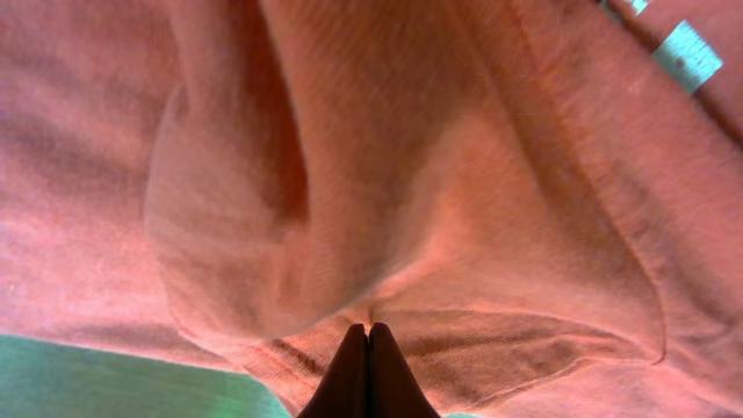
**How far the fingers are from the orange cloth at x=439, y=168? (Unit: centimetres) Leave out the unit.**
5.0

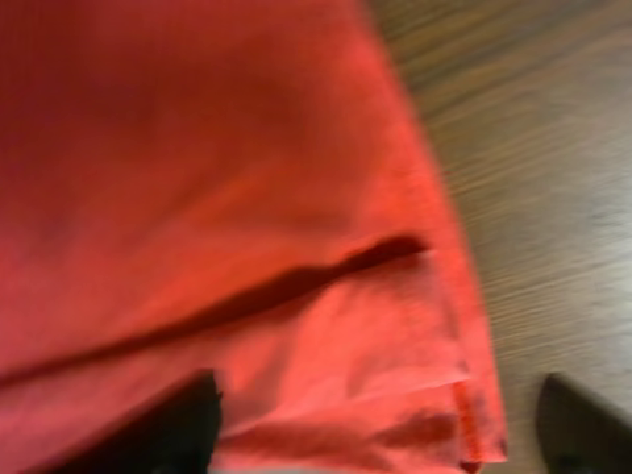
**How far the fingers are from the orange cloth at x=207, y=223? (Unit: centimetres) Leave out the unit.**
11.1

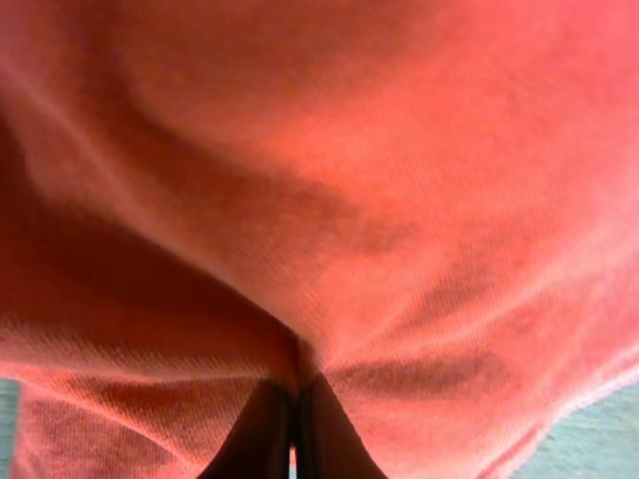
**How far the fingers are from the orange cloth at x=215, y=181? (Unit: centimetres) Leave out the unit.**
4.6

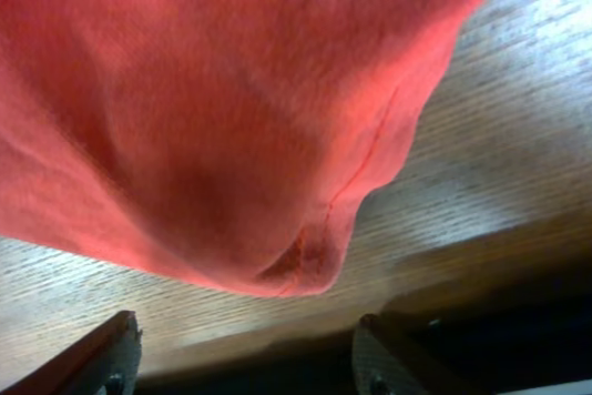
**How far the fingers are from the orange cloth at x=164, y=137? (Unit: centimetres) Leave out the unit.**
5.4

